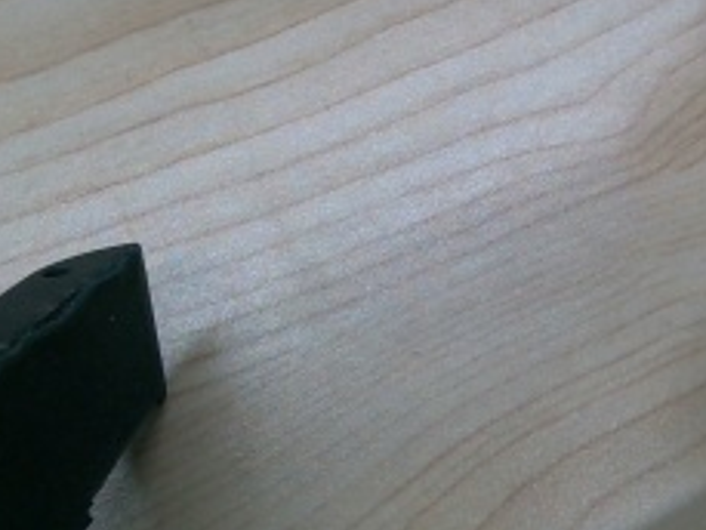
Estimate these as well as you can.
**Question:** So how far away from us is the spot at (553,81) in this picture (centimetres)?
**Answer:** 11.7 centimetres

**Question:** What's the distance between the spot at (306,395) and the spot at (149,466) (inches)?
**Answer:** 0.9 inches

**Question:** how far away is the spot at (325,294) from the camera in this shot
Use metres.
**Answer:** 0.105 metres

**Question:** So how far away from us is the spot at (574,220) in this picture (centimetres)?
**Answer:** 10.6 centimetres

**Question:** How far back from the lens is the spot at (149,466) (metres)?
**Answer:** 0.097 metres

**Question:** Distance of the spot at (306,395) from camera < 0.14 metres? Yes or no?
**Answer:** yes

